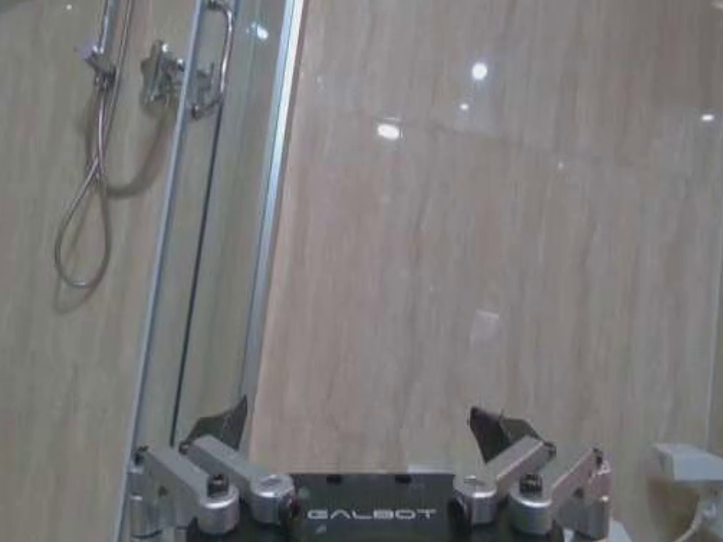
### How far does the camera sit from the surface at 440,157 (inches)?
Approx. 46.5 in

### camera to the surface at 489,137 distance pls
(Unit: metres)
Approx. 1.186 m

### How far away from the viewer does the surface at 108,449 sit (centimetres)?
Approx. 110.8 cm

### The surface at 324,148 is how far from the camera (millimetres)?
Approx. 1184 mm

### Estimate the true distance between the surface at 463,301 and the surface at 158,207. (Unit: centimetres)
Approx. 77.1 cm

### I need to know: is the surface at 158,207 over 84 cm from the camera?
Yes

